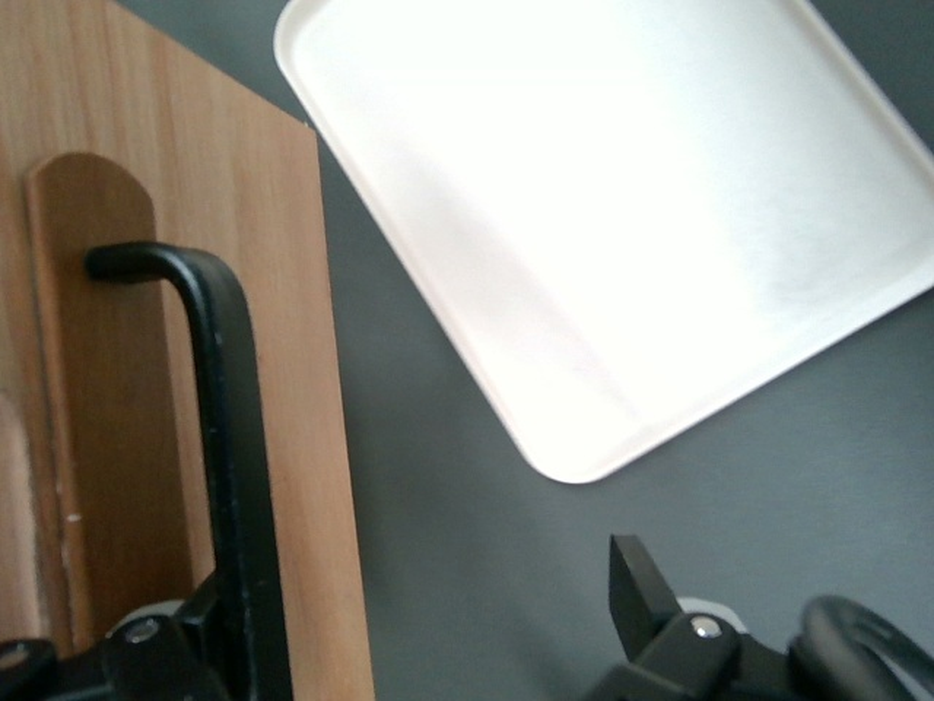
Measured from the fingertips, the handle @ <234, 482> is 6.2 cm away.
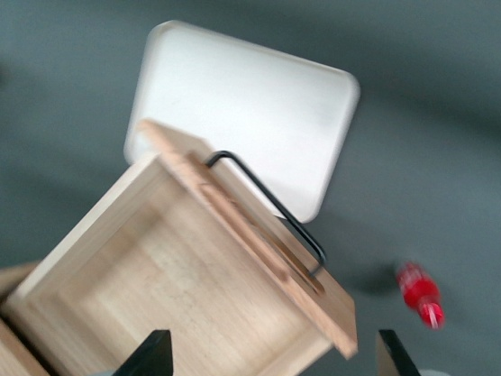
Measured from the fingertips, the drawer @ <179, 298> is 25.1 cm away.
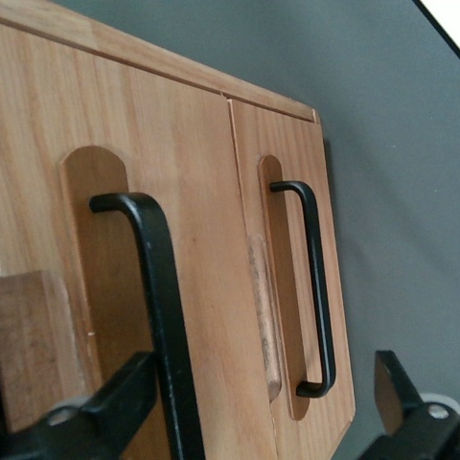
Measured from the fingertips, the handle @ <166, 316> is 4.4 cm away.
